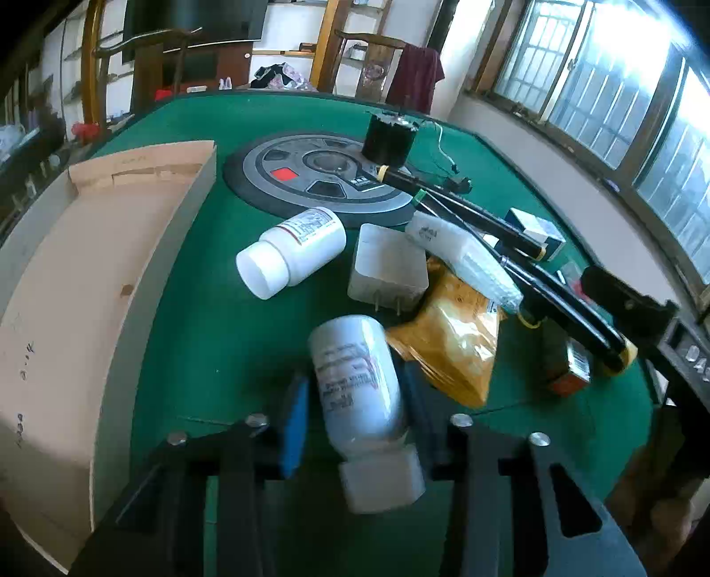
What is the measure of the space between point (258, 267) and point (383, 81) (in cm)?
124.3

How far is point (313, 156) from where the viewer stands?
0.922 ft

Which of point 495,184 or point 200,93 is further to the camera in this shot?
point 200,93

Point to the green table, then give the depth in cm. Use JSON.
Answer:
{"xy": [200, 346], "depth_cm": 12.7}

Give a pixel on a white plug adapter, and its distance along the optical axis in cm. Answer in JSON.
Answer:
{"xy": [388, 266], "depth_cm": 15.6}

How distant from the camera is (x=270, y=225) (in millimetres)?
195

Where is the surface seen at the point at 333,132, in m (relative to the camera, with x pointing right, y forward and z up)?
(-0.034, 0.345, 0.248)

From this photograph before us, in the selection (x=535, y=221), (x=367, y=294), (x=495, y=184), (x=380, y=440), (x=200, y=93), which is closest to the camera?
(x=380, y=440)

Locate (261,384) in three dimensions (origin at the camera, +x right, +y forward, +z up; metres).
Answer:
(-0.047, 0.125, -0.041)

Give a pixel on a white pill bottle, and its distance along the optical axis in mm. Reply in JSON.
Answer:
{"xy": [360, 382], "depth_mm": 101}

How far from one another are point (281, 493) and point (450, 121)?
2.209m

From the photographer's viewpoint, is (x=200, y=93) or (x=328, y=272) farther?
(x=200, y=93)

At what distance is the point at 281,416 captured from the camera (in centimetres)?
8.0

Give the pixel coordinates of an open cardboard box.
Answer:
(88,289)

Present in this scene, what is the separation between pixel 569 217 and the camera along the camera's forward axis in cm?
87.9

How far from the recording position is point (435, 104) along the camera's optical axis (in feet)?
4.646

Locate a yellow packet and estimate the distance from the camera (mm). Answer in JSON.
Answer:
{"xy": [448, 346], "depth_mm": 126}

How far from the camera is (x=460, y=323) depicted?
13.4 centimetres

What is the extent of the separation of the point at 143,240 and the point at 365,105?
571 millimetres

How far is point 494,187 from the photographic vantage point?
0.369 meters

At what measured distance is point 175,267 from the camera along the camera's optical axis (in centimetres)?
15.2

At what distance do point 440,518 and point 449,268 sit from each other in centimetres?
13.2
